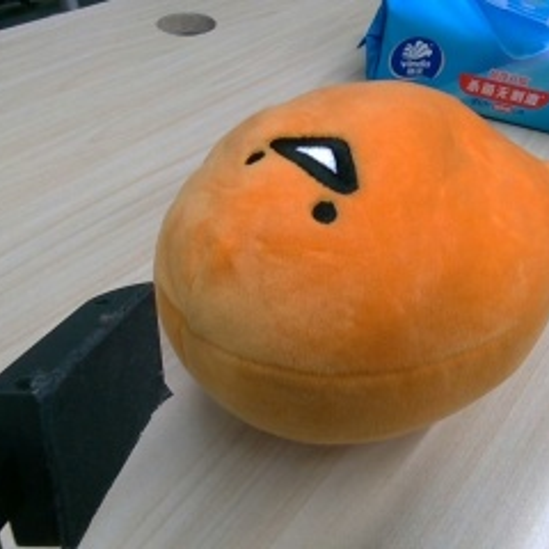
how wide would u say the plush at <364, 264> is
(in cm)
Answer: About 10.8 cm.
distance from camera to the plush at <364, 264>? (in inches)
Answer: About 4.6 in.
